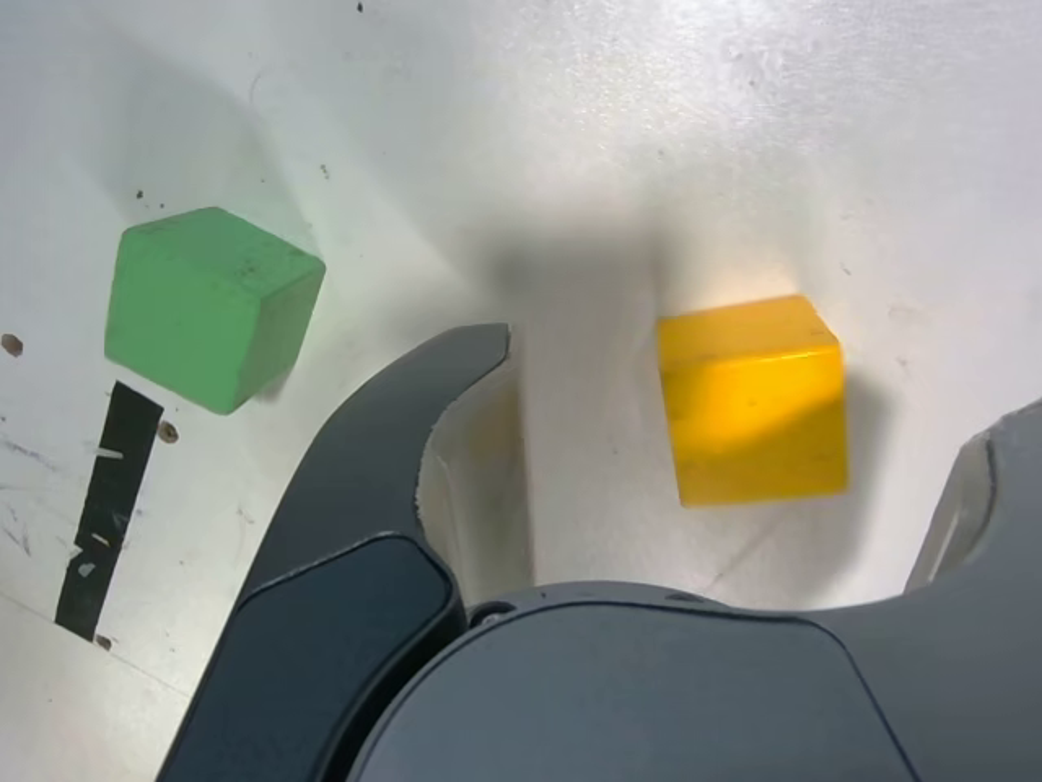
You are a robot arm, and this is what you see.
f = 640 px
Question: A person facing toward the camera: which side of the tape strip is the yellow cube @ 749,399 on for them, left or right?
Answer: Left.

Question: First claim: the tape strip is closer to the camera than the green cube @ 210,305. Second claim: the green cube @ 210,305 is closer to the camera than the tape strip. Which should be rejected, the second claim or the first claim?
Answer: The first claim.

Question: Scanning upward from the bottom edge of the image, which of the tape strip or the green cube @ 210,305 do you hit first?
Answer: The tape strip.

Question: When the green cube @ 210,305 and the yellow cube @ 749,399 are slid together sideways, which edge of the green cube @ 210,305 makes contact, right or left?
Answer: Right.

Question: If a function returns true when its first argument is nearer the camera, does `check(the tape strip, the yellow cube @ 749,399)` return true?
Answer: No.

